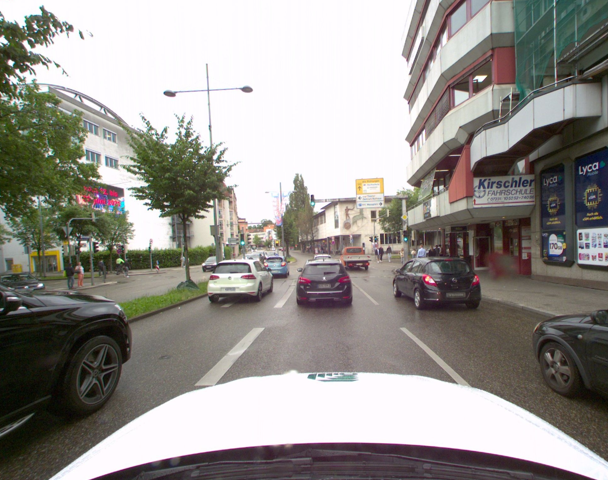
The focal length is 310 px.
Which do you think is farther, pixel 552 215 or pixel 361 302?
pixel 552 215

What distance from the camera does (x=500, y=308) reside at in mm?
7800

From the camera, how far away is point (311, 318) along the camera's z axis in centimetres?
745

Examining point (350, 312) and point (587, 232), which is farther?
point (587, 232)

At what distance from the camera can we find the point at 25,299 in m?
2.47

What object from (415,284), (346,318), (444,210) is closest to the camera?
(346,318)

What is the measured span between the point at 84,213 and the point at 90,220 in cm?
83

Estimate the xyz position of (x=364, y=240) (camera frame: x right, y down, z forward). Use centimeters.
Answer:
(1112, 5, 5538)

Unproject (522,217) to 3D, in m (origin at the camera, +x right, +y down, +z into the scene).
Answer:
(10.89, -1.09, 14.51)

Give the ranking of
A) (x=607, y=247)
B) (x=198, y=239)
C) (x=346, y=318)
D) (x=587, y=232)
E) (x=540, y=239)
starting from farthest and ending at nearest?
(x=198, y=239) > (x=540, y=239) > (x=587, y=232) > (x=607, y=247) > (x=346, y=318)

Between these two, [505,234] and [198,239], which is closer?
[505,234]

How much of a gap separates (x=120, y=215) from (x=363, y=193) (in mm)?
31979

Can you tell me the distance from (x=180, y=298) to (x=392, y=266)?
20.3 metres

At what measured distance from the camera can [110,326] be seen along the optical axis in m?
3.59

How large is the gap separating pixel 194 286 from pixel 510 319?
37.5ft

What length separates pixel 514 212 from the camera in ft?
41.5

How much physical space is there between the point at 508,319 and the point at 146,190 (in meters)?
12.9

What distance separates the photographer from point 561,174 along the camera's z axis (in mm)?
10656

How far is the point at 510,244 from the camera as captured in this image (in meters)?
15.8

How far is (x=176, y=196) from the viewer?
516 inches

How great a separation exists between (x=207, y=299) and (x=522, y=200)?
1335cm

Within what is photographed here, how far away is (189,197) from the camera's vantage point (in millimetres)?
12119

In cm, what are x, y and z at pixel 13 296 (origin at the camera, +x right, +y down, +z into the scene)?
(-209, 41, 237)
